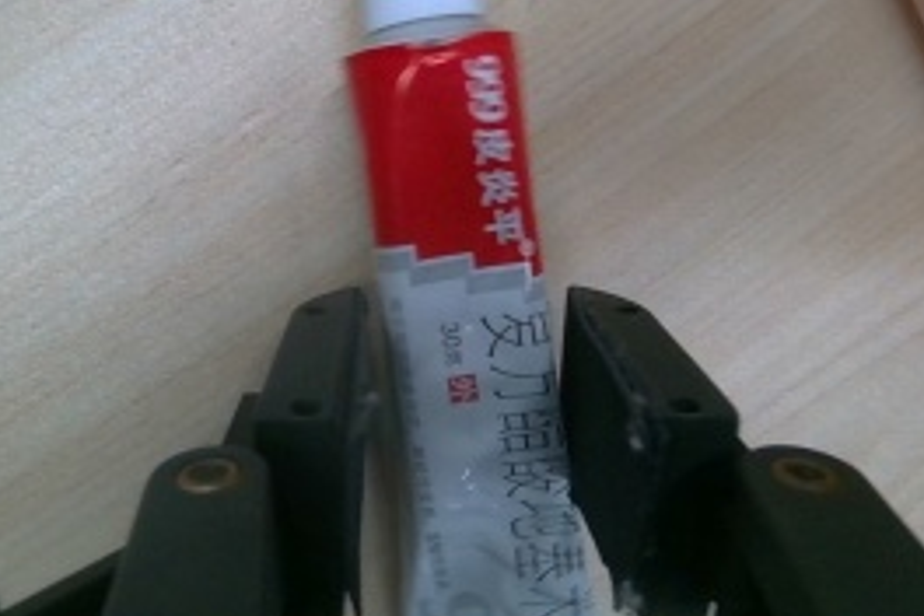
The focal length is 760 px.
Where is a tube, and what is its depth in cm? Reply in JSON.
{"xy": [498, 589], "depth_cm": 9.3}
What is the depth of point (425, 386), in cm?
9.1
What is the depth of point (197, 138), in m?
0.104
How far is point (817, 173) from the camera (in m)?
0.120
